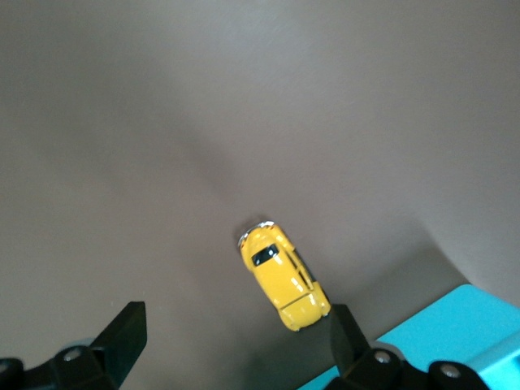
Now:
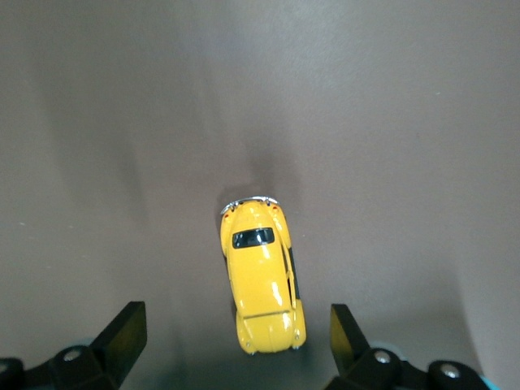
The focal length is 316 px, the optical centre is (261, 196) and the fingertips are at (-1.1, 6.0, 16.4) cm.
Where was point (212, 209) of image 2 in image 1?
[231, 244]
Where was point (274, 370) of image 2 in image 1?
[318, 335]
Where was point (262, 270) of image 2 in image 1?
[280, 273]
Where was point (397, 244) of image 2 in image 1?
[370, 217]
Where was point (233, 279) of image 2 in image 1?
[263, 286]
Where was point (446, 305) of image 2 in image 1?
[422, 242]
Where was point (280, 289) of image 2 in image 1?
[298, 281]
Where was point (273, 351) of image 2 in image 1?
[311, 323]
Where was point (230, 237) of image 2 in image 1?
[250, 260]
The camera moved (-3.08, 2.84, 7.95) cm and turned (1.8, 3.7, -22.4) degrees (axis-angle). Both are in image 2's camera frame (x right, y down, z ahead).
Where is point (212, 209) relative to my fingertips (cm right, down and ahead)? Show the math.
In image 1: (231, 244)
Lens distortion: small
With the camera's turn undone = (231, 244) rotated by (-1.8, -3.7, 22.4) degrees = (192, 235)
Parallax in y = 235 - 209 = 26 px
Pixels from centre = 235 - 196 = 39 px
Depth = (focal length * move down - pixels from centre * move ahead) / parallax = (316 * 2.84 - 39 * 7.95) / 26 = (897.44 - 310.05) / 26 = 587.39 / 26 = 22.6 cm
Right of the camera = (x - centre x) * depth / focal length = (212 - 261) * 22.6 / 316 = -3.5 cm
Down from the camera = (y - centre y) * depth / focal length = (209 - 196) * 22.6 / 316 = 0.9 cm
From the fingertips = (right, down, depth) - fingertips = (-3.5, 0.9, 22.6) - (-1.1, 6.0, 16.4) = (-2.4, -5.1, 6.2) cm
If I closed now, would that point be between the fingertips? no
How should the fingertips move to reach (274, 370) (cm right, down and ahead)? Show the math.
In image 1: (318, 335)
Lens distortion: small
With the camera's turn undone = (318, 335) rotated by (-1.8, -3.7, 22.4) degrees = (239, 354)
Parallax in x = 239 - 274 = -35 px
Pixels from centre = 239 - 261 = -22 px
Depth = (focal length * move right - pixels from centre * move ahead) / parallax = (316 * (-3.08) - (-22) * 7.95) / (-35) = (-973.28 - (-174.9)) / (-35) = -798.38 / (-35) = 22.8 cm
Right of the camera ≈ 0.9 cm
Down from the camera ≈ 12.7 cm
From the fingertips = (right, down, depth) - fingertips = (0.9, 12.7, 22.8) - (-1.1, 6.0, 16.4) = (2.0, 6.7, 6.4) cm
If I closed now, would that point be between the fingertips? no
